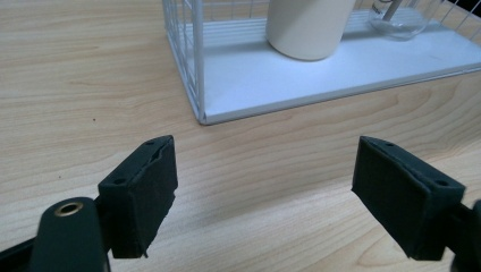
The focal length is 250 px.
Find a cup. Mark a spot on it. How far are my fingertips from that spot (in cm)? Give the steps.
Where the fingertips would meet: at (261, 152), depth ≈ 11.4 cm
Cup: at (309, 26), depth ≈ 23.6 cm
Ahead = object depth − fingertip depth = 23.6 − 11.4 = 12.2 cm
Right of the fingertips ≈ 5.6 cm
Down from the fingertips ≈ -11.3 cm
Total distance = √(ahead² + right² + down²) = √(12.2² + 5.6² + (-11.3)²) = 17.5 cm
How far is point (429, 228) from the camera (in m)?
0.066
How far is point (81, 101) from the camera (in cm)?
22.0
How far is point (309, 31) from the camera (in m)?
0.239
